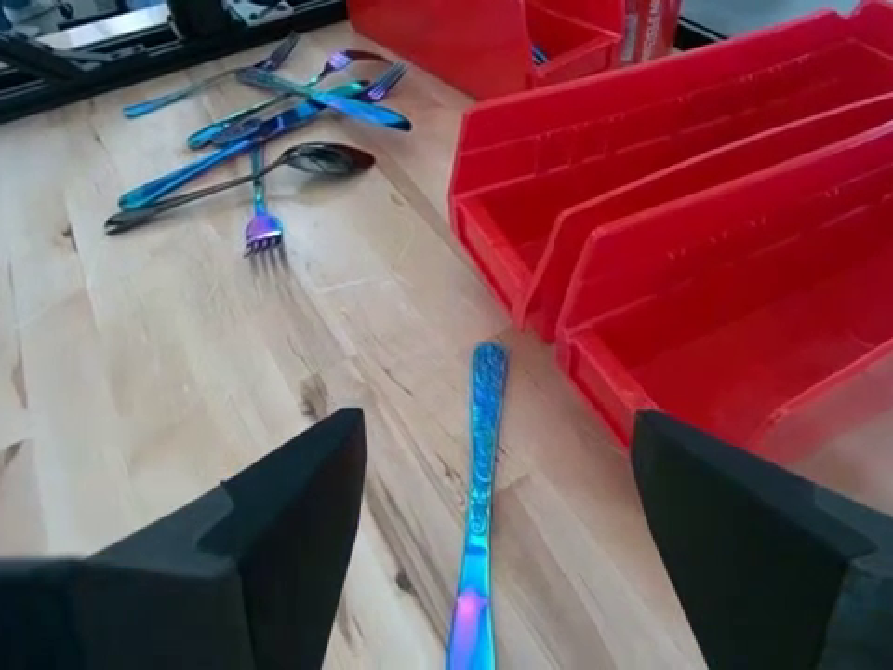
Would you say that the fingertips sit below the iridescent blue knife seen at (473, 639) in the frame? No.
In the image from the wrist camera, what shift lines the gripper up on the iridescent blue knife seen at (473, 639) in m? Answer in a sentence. The alignment correction needed for the iridescent blue knife seen at (473, 639) in the gripper's frame is 0.000 m to the left and 0.147 m down.
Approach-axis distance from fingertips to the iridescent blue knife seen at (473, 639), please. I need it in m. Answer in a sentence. The forward distance from the fingertips along the approach axis to the iridescent blue knife seen at (473, 639) is 0.090 m.
